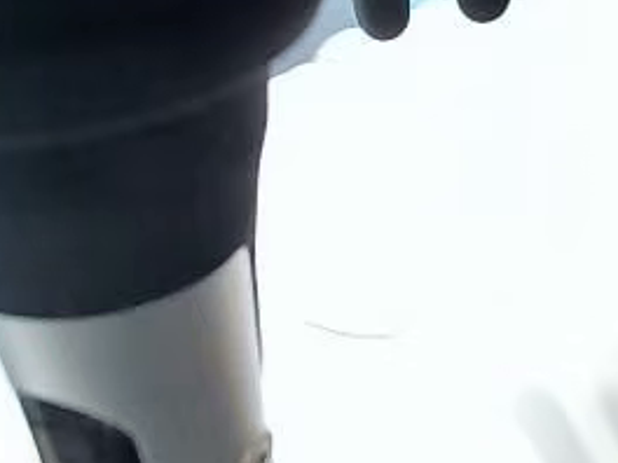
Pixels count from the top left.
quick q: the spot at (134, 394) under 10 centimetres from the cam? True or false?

true

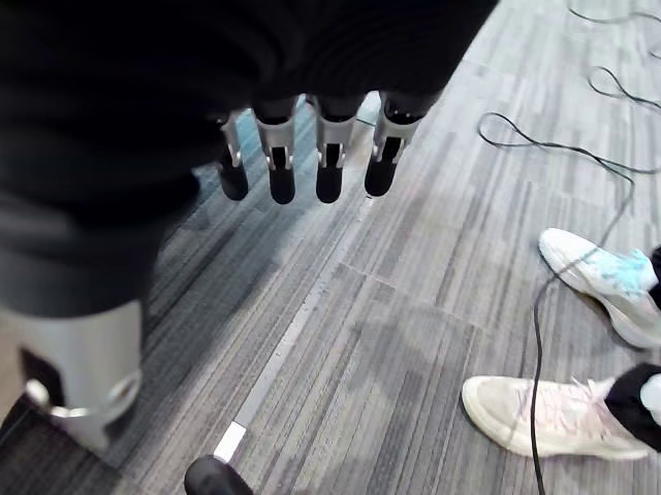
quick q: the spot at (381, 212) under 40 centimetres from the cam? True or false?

false

